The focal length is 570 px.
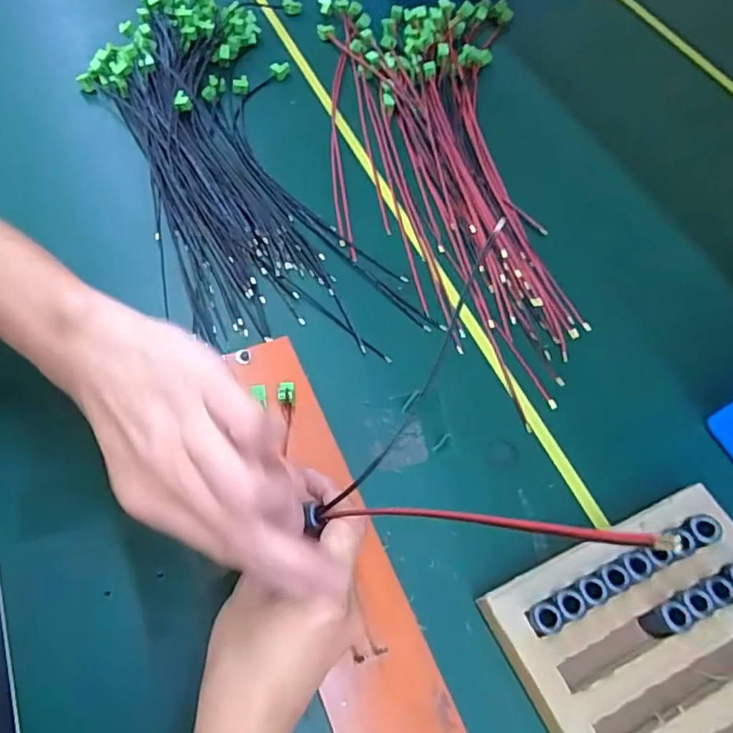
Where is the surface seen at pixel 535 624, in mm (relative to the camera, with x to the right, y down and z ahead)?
(95, 153, 372)

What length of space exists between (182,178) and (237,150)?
7.0 centimetres

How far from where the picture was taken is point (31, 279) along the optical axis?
0.30m

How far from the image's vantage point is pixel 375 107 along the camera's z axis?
60.3 centimetres

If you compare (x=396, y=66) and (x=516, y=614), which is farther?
(x=396, y=66)

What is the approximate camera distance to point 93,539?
0.37 meters

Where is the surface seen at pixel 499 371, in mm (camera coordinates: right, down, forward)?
(98, 2, 481)

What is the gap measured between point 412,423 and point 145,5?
53.8cm

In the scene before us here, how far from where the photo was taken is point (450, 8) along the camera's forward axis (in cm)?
66.5

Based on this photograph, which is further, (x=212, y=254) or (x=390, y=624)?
(x=212, y=254)

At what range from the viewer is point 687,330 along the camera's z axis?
551mm

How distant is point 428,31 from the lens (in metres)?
0.64

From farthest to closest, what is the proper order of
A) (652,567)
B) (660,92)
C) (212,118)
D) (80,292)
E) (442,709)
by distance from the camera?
1. (660,92)
2. (212,118)
3. (652,567)
4. (442,709)
5. (80,292)

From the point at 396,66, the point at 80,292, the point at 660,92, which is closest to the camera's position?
the point at 80,292

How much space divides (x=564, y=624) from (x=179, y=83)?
22.34 inches

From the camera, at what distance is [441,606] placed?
1.282 feet

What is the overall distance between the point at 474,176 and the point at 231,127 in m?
0.25

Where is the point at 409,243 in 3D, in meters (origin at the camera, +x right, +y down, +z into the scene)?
(0.032, -0.114, 0.529)

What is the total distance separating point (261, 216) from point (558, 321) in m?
0.27

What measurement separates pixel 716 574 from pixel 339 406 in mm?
258

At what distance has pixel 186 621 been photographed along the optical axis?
35.8 cm

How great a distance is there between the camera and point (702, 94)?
0.70 metres

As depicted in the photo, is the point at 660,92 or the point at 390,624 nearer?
the point at 390,624
